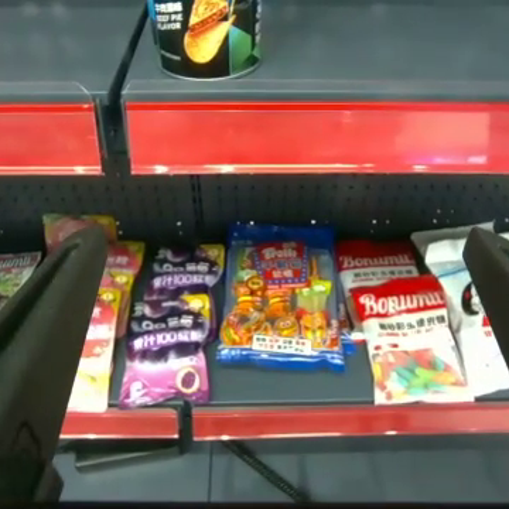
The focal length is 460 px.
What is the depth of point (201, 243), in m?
0.727
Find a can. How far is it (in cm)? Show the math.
Pixel: (208, 28)
Endpoints: (157, 40), (259, 40)
Size in the image = 259 - 157 = 102 px
Physical size ≈ 5.9 cm
Distance = focal length · physical size / size in the image = 460 · 5.9 / 102 = 26.6 cm
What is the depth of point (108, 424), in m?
0.552
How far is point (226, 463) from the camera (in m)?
0.882
